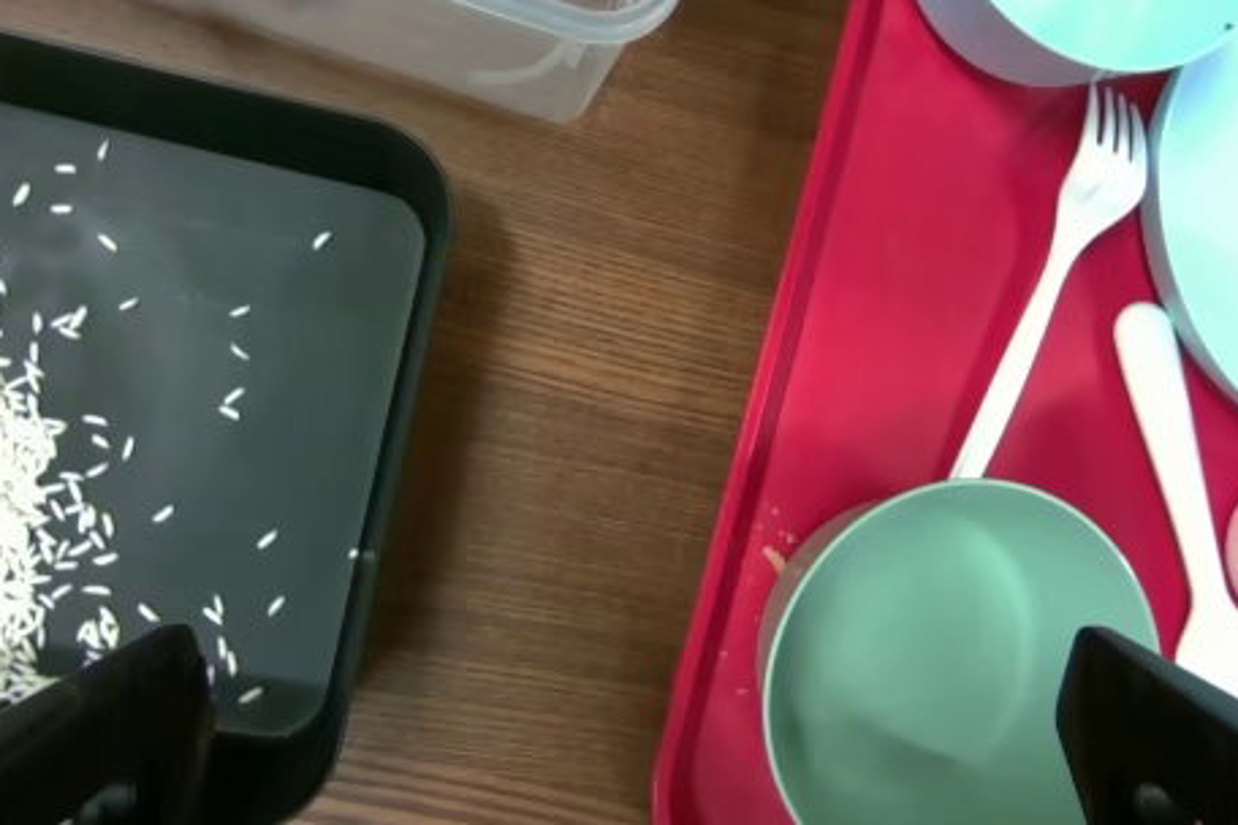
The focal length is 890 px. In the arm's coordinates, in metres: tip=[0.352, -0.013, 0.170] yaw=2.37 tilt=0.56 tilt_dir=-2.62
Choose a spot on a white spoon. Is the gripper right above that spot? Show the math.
White spoon: pixel (1217, 647)
Going straight down, the gripper lands at: (540, 513)
Error right in the picture: about 0.232 m
Error up in the picture: about -0.048 m
Picture right, in the arm's axes = (cos(yaw), sin(yaw)) = (cos(2.37), sin(2.37)) = (-0.717, 0.697)
Picture up, in the arm's axes = (-sin(yaw), cos(yaw)) = (-0.697, -0.717)
Move = error right * picture right + error up * picture up = 0.232 * (-0.717, 0.697) + (-0.048) * (-0.697, -0.717) = (-0.133, 0.196) m
Target = tip + move = (0.352, -0.013) + (-0.133, 0.196) = (0.219, 0.183) m
Length of the move = sqrt((-0.133)^2 + 0.196^2) = 0.237 m
Lined up (within 0.02 m)? 0.237 >= 0.02, so no
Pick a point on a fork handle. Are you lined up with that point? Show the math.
Fork handle: pixel (976, 454)
Going straight down, the gripper lands at: (540, 513)
Error right in the picture: about 0.142 m
Error up in the picture: about 0.019 m
Picture right, in the arm's axes = (cos(yaw), sin(yaw)) = (cos(2.37), sin(2.37)) = (-0.717, 0.697)
Picture up, in the arm's axes = (-sin(yaw), cos(yaw)) = (-0.697, -0.717)
Move = error right * picture right + error up * picture up = 0.142 * (-0.717, 0.697) + 0.019 * (-0.697, -0.717) = (-0.115, 0.085) m
Target = tip + move = (0.352, -0.013) + (-0.115, 0.085) = (0.237, 0.072) m
Length of the move = sqrt((-0.115)^2 + 0.085^2) = 0.143 m
Lined up (within 0.02 m)? 0.143 >= 0.02, so no
